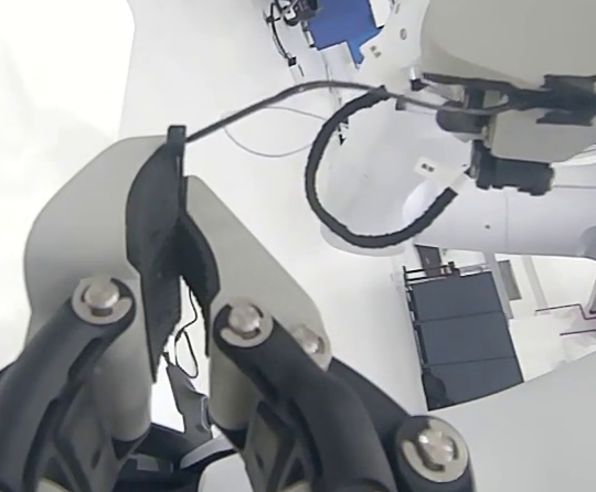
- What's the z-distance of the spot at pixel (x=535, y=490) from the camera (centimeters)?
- 45 cm
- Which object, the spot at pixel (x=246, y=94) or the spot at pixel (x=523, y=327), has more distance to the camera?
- the spot at pixel (x=523, y=327)
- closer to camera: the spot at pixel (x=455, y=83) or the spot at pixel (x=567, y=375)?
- the spot at pixel (x=455, y=83)
